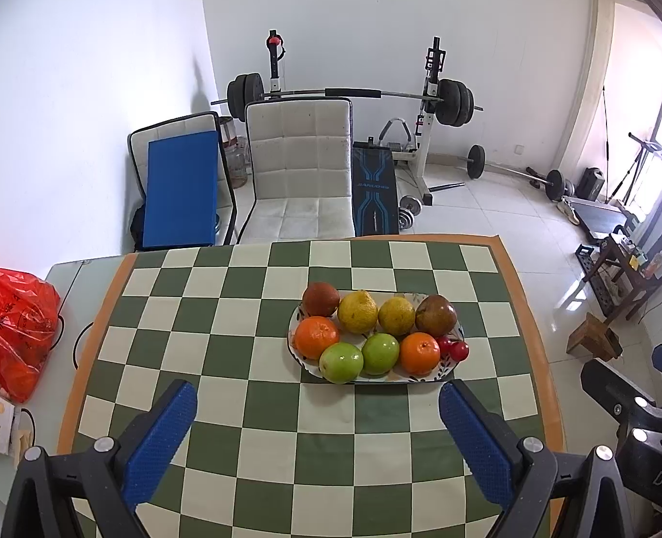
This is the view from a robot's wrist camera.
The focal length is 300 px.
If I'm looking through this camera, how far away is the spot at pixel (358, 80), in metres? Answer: 1.823 metres.
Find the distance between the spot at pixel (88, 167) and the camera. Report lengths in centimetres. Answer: 73.7 centimetres.
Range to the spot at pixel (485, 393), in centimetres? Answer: 39.9 centimetres.
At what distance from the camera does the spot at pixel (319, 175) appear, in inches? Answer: 45.9 inches.
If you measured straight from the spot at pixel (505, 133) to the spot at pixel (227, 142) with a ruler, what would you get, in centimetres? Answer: 227.3 centimetres.
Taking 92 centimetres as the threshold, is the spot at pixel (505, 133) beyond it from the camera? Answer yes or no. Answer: Yes.
